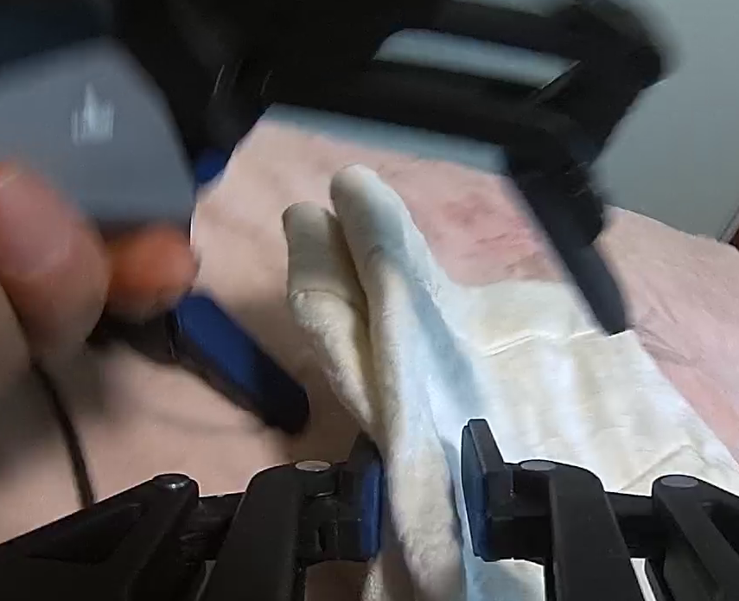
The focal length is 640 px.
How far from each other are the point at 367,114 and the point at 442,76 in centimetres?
1.9

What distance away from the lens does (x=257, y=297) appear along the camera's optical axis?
245 millimetres

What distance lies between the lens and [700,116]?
1108mm

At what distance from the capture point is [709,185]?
50.10 inches

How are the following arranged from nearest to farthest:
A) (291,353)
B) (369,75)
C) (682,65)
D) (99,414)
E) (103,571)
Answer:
(103,571)
(369,75)
(99,414)
(291,353)
(682,65)

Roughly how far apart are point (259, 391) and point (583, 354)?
0.476 feet

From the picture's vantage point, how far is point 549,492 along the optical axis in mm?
90

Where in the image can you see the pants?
(422,397)

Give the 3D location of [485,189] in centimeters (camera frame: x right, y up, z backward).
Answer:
(7.7, 7.4, -42.5)

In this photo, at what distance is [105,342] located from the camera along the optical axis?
7.92 inches

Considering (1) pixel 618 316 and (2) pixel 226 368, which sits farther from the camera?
(2) pixel 226 368

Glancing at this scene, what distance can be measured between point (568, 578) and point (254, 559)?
0.118 ft

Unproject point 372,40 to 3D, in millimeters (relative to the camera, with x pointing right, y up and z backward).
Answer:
(0, 54, -128)

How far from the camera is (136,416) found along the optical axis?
7.26 inches

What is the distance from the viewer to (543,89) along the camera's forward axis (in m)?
0.137

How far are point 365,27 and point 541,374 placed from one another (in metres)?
0.161

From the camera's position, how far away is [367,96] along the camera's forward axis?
0.141 meters

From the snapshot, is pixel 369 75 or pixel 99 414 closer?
pixel 369 75

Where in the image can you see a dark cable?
(63,423)
